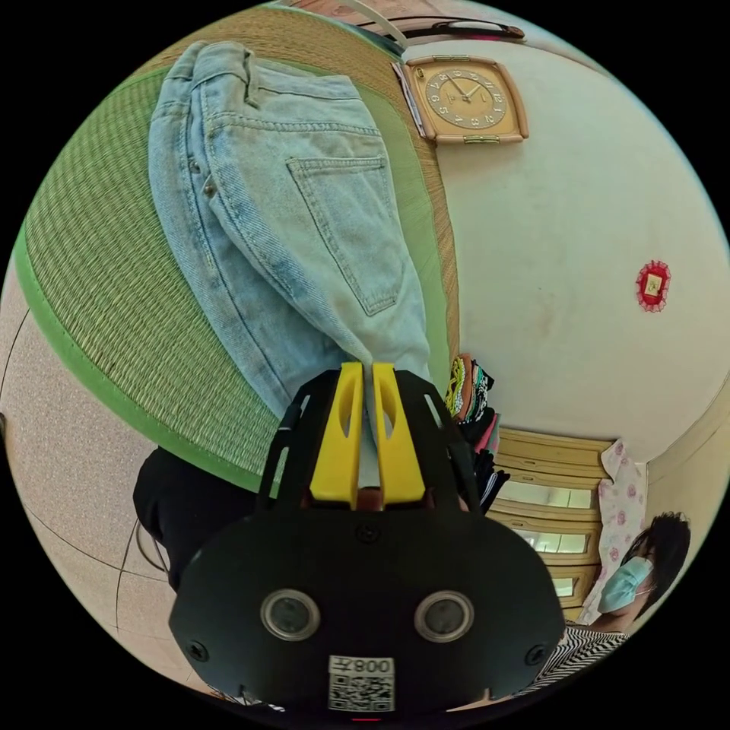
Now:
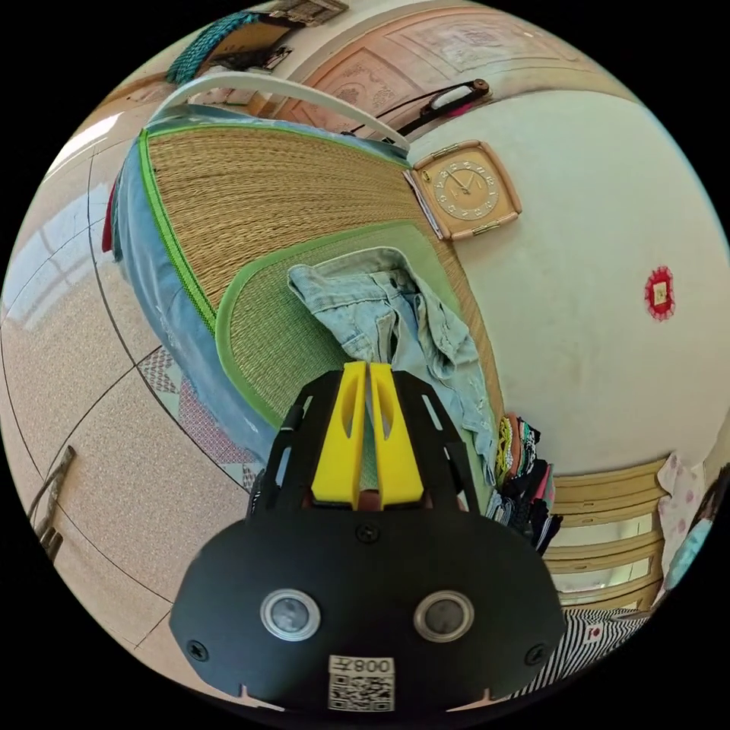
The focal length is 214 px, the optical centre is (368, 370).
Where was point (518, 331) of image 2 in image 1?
[492, 264]
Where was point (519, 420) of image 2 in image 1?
[474, 363]
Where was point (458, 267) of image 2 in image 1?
[437, 174]
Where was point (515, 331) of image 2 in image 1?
[489, 264]
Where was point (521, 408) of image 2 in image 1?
[477, 350]
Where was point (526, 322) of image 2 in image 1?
[503, 257]
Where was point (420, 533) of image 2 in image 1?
on the gripper
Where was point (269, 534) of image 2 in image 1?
on the gripper
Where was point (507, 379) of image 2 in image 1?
[468, 316]
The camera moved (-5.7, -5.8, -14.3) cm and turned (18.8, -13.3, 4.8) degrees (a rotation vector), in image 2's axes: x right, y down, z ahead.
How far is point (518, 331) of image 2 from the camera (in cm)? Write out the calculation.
Same point in image 1: (492, 264)
Lens distortion: too large to triangulate
Depth by eye ≈ 82.2 cm
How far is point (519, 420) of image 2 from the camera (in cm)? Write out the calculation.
Same point in image 1: (474, 363)
Lens distortion: too large to triangulate
Depth by eye ≈ 97.2 cm
